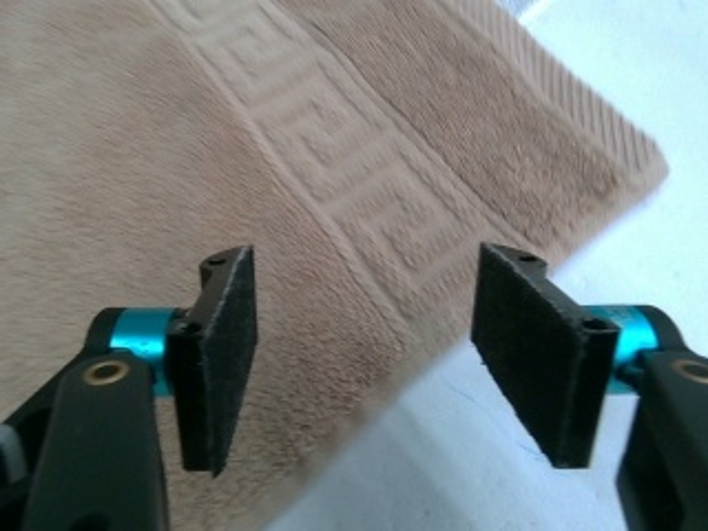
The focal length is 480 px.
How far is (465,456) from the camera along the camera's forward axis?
11.9 cm

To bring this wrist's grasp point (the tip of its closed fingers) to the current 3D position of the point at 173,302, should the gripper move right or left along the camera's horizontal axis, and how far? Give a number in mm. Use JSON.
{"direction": "left", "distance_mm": 52}

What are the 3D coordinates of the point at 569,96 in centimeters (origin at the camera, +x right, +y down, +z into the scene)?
(7.1, -5.6, 16.6)

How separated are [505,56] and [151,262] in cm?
14.1

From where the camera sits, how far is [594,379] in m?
0.07

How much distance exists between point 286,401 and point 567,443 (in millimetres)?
70

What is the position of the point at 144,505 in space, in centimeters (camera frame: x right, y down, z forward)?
(-2.1, 2.4, 4.6)

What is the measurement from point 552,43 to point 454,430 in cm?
14.0

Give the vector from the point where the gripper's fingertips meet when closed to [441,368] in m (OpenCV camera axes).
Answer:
(0.023, 0.021, 0.015)

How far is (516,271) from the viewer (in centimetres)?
8.8

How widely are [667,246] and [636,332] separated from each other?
78 mm

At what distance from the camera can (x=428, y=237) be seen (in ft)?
0.47

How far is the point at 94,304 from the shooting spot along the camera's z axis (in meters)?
0.14

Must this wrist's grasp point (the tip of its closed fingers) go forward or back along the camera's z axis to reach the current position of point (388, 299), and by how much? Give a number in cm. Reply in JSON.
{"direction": "forward", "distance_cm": 2.4}

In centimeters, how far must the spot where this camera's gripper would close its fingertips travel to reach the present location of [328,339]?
2.4

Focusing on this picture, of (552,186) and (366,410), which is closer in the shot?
(366,410)

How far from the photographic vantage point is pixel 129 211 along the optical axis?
0.495 feet

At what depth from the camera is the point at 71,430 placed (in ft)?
0.18

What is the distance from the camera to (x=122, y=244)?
0.15 m

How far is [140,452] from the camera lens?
53mm

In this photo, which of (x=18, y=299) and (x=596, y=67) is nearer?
(x=18, y=299)

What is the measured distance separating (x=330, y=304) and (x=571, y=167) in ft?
0.28

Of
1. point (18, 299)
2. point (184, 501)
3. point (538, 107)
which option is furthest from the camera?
point (538, 107)

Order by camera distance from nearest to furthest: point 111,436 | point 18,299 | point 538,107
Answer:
1. point 111,436
2. point 18,299
3. point 538,107

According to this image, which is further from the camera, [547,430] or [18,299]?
[18,299]

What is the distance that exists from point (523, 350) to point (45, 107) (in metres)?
0.19

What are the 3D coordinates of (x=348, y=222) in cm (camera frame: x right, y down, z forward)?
(-0.2, -1.3, 14.7)
